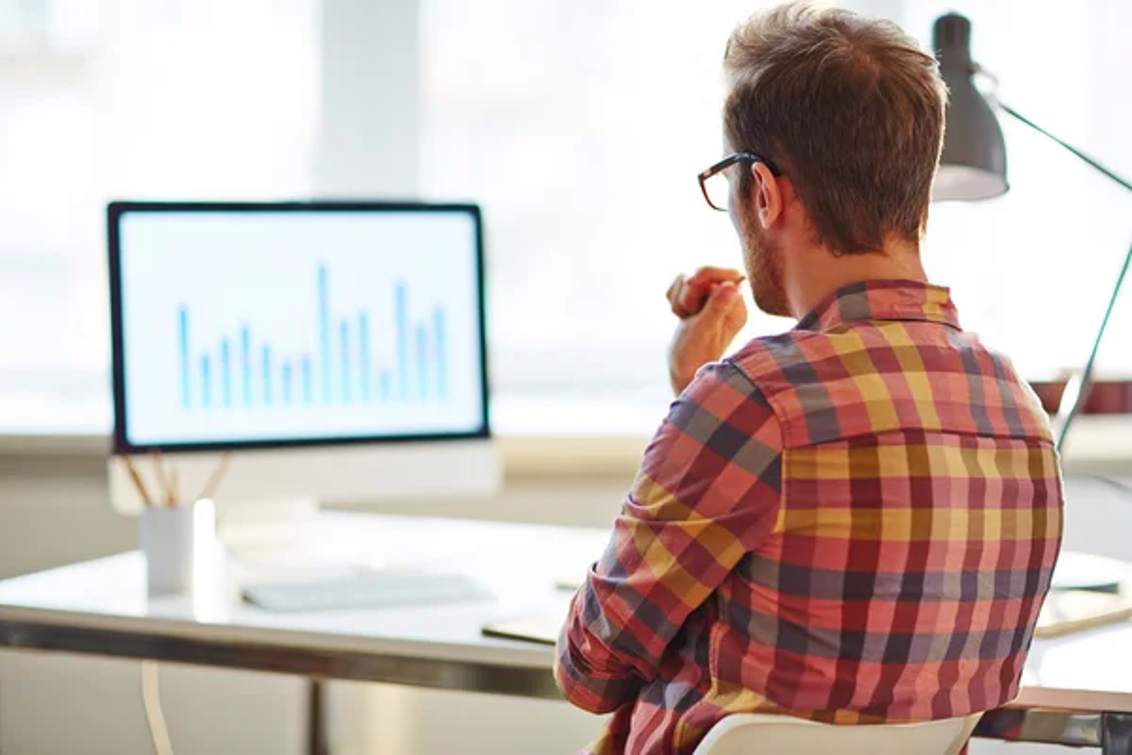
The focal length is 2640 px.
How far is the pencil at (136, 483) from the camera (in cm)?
333.6
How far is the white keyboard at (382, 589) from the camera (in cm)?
327.5
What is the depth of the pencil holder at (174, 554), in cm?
329.1
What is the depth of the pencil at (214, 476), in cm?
348.6
